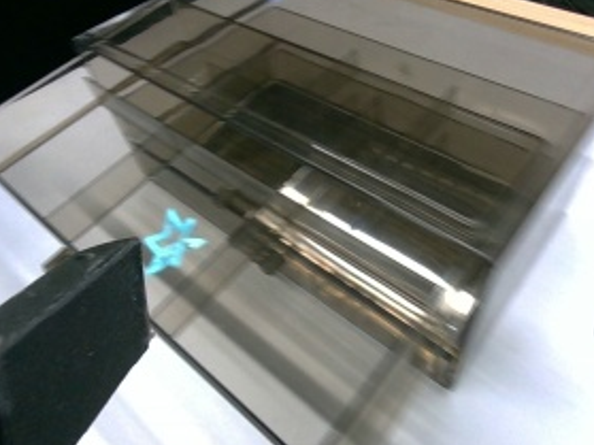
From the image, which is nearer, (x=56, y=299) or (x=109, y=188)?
(x=56, y=299)

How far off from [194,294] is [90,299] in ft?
0.603

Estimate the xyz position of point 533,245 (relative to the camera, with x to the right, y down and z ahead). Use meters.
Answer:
(0.128, 0.013, 0.242)

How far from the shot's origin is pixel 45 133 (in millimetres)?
241

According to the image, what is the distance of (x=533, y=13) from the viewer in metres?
0.394

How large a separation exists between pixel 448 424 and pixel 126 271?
167 mm

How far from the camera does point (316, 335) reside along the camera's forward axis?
23.0 cm

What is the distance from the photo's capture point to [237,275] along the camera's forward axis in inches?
10.18

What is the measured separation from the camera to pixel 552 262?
23.5 cm

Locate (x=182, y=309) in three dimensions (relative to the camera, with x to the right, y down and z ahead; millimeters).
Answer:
(-61, 47, 251)

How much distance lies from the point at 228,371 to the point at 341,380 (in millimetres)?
55

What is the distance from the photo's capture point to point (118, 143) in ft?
0.885

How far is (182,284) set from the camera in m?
0.261

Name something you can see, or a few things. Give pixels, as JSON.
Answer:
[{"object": "box", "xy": [390, 107]}]

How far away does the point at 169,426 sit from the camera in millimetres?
214

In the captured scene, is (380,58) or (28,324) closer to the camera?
(28,324)

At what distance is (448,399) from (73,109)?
9.21 inches

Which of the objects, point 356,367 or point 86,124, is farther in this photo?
point 86,124
